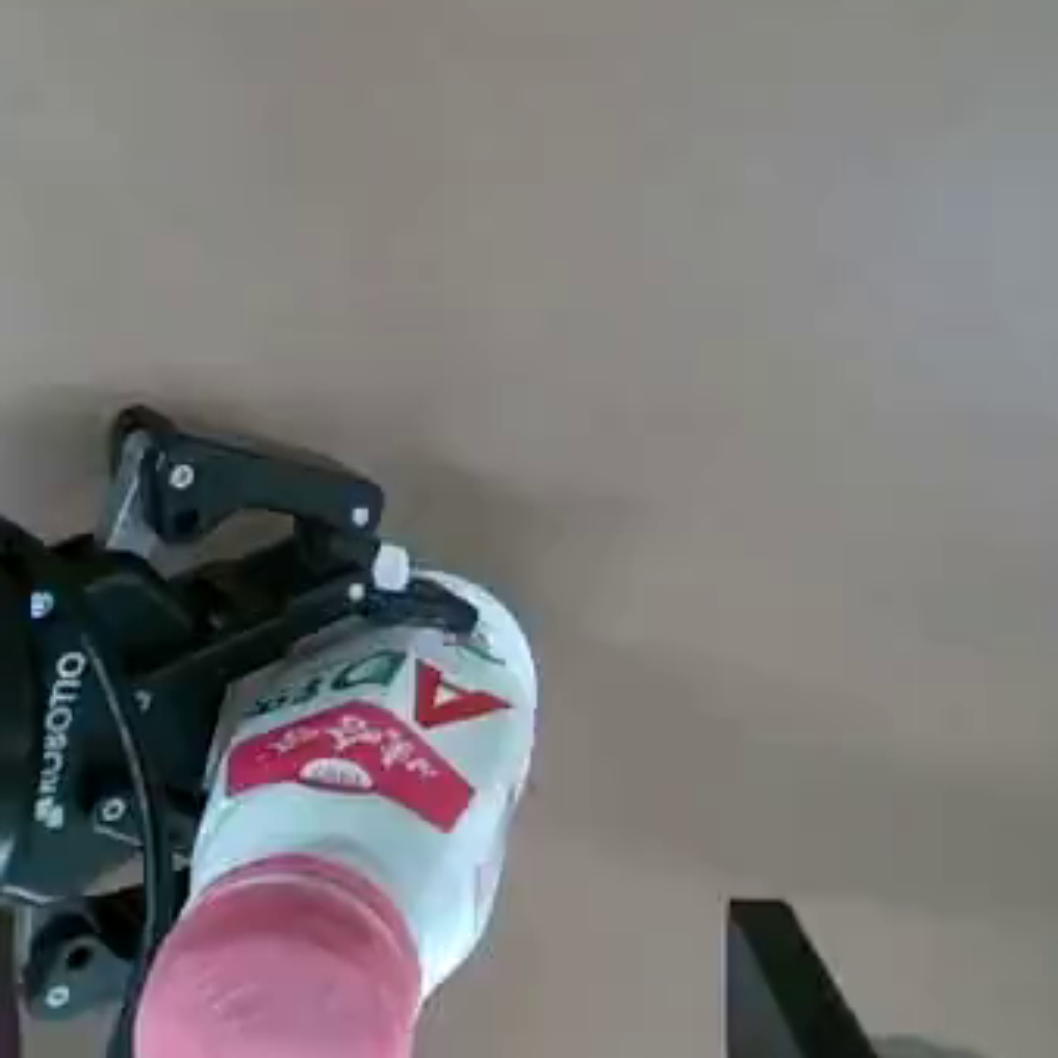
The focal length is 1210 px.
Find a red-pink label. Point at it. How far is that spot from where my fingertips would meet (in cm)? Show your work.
Where the fingertips would meet: pixel (381, 912), depth: about 15.6 cm
Red-pink label: pixel (357, 750), depth: about 23.3 cm
Forward = object depth - fingertip depth = 23.3 - 15.6 = 7.7 cm
Right of the fingertips: about -0.9 cm
Down from the fingertips: about -0.4 cm
Straight-line distance = sqrt(forward^2 + right^2 + down^2) = sqrt(7.7^2 + (-0.9)^2 + (-0.4)^2) = 7.8 cm
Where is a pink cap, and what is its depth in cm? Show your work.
Position in the image: (279, 1000)
Edge pixels: (143, 992), (411, 1038)
Apparent size = sqrt((411 - 143)^2 + (1038 - 992)^2) = 272 px
Physical size: about 4.1 cm
Distance from the camera = focal length * physical size / apparent size = 1210 * 4.1 / 272 = 18.2 cm
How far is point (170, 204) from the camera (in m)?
0.362
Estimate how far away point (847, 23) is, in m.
0.342
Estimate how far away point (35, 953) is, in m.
0.275
